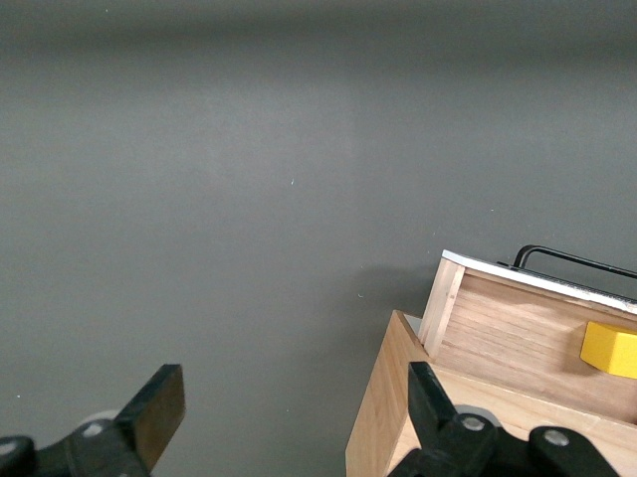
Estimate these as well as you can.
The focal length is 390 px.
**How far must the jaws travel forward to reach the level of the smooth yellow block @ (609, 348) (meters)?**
0.268 meters

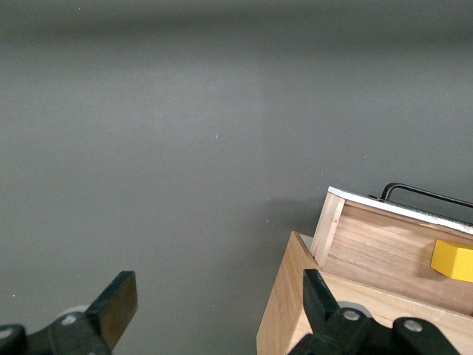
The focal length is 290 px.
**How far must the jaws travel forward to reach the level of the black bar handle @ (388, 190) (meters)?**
0.287 meters

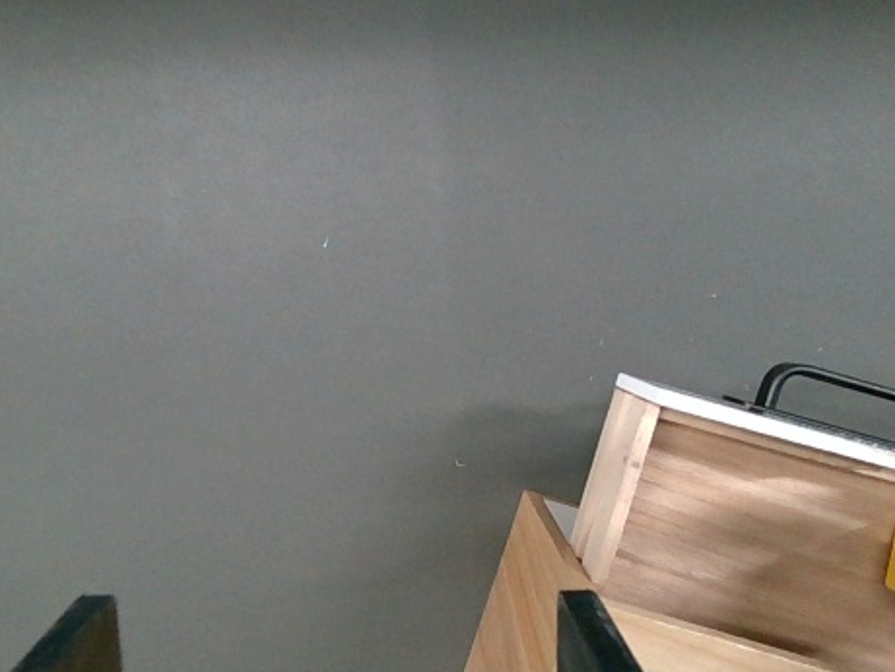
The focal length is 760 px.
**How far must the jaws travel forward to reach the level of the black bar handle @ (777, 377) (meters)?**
0.284 meters

